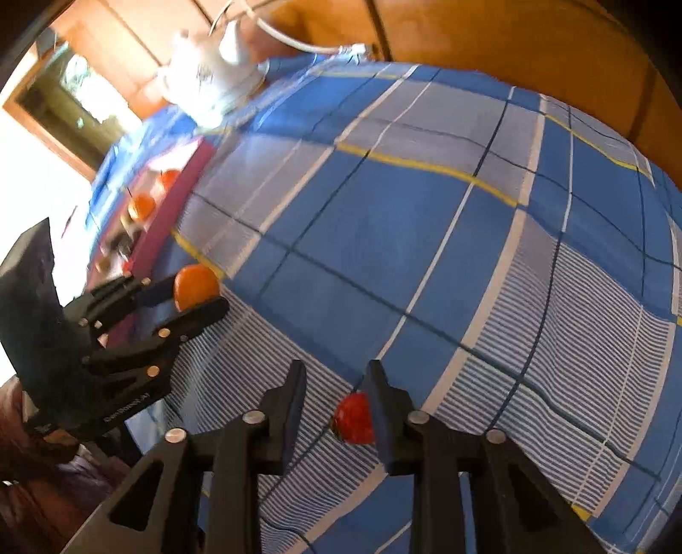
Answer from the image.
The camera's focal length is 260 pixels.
| closer to camera (the surface at column 160, row 275 vs the surface at column 200, row 316) | surface at column 200, row 316 |
| Euclidean distance the surface at column 200, row 316 to the surface at column 325, row 330 (m) | 0.081 |
| the surface at column 512, row 389 depth value (m) | 0.113 |
| the surface at column 359, row 454–the surface at column 512, row 389 distance (m) | 0.092 |
| viewer distance to the surface at column 388, row 321 (m) | 0.151 |
